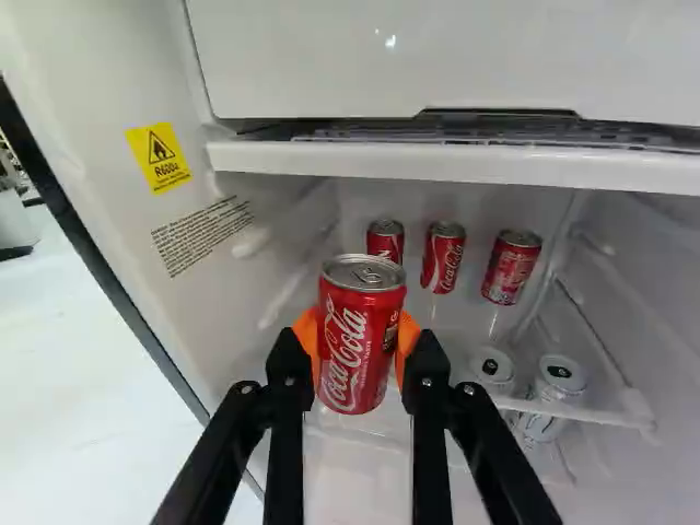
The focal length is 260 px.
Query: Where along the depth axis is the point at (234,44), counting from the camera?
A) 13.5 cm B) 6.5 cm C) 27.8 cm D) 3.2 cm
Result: A) 13.5 cm
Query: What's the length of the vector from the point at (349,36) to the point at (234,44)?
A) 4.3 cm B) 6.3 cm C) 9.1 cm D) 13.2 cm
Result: B) 6.3 cm
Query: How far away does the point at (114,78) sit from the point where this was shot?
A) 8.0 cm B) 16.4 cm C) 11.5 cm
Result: C) 11.5 cm
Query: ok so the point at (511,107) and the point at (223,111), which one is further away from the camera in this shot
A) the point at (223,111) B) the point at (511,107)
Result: A) the point at (223,111)
